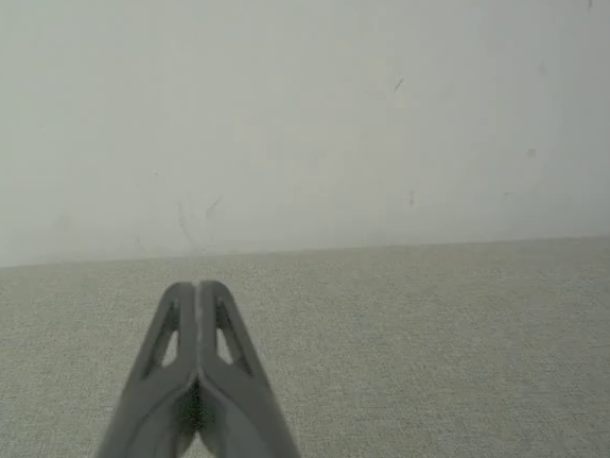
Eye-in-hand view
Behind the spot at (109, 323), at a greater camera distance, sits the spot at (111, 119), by 164 mm.
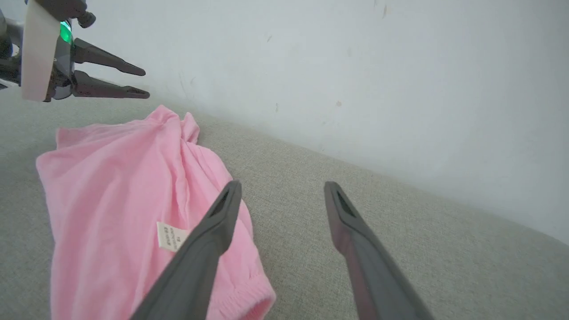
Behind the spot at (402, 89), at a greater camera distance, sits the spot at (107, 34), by 188 mm.
